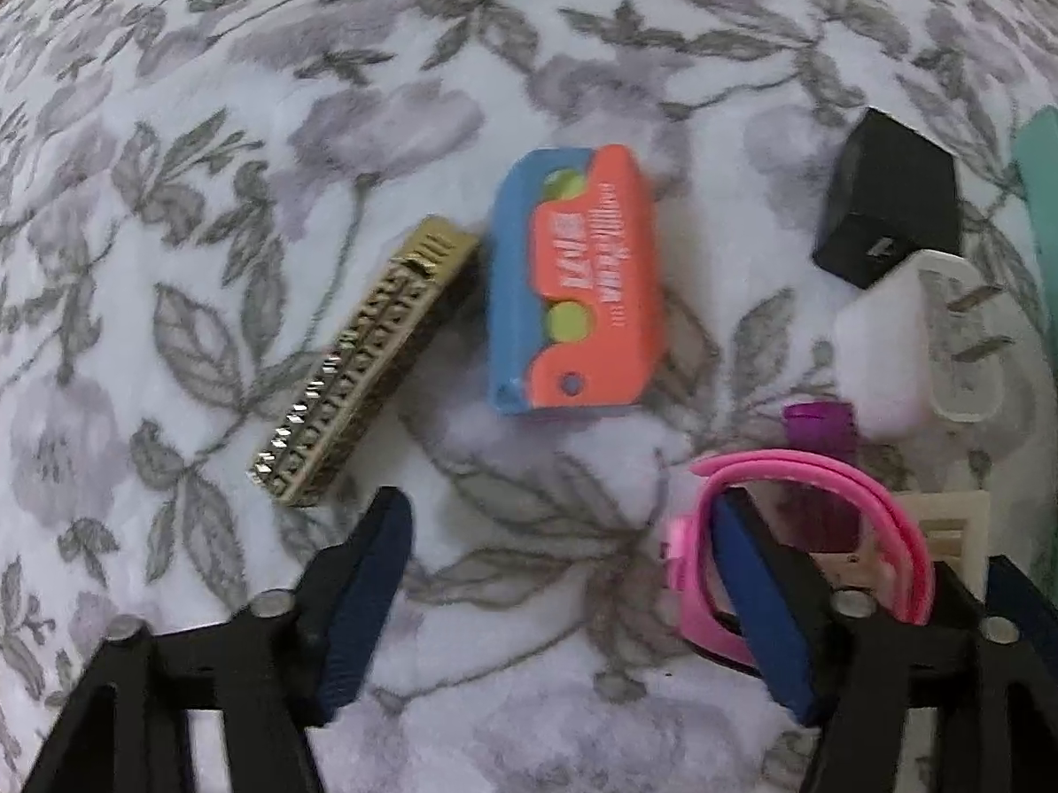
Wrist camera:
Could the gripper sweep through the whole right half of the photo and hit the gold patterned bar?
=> no
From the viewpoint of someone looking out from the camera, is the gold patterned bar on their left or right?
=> left
